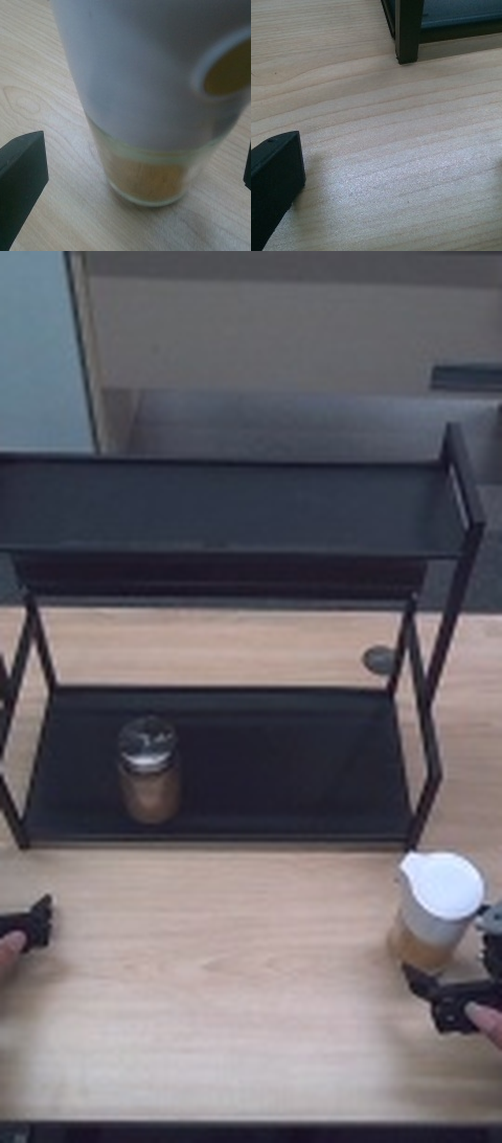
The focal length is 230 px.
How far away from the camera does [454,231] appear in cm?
6.9

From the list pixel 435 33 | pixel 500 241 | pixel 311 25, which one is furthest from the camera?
pixel 311 25

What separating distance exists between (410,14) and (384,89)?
30 mm

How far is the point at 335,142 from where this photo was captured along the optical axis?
83 mm

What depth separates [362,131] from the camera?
8.5cm

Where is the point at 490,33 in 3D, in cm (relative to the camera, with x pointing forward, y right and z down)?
(10.0, 5.2, -4.2)

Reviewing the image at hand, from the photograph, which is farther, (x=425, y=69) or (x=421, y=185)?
(x=425, y=69)

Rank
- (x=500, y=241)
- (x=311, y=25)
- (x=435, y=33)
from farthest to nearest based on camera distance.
(x=311, y=25), (x=435, y=33), (x=500, y=241)

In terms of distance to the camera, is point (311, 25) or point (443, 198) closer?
point (443, 198)

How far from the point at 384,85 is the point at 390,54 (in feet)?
0.054

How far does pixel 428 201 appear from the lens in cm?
7.3

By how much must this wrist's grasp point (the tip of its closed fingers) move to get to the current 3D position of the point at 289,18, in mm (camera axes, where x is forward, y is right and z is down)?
(0, -59, -60)

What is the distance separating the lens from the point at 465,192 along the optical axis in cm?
7.3

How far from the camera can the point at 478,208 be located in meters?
0.071

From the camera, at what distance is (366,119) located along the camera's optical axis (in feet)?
0.284

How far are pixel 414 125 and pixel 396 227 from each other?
0.036 metres

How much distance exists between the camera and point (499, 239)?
0.067 meters

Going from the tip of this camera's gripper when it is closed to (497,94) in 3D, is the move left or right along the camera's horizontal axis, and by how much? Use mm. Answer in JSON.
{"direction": "right", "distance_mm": 33}

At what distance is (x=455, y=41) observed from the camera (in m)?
0.101

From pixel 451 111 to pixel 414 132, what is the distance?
0.056 ft

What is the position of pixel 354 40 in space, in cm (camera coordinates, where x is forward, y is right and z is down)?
(10.5, -1.0, -3.9)

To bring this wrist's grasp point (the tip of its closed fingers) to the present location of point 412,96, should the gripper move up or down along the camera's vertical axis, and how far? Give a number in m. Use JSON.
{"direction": "up", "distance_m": 0.019}

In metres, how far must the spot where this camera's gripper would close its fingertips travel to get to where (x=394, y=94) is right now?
0.031

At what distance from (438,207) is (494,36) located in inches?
3.21

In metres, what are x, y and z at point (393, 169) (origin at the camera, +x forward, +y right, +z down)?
(0.078, 0.006, 0.015)

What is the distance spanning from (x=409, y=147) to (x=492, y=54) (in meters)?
0.058

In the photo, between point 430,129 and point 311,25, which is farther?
point 311,25
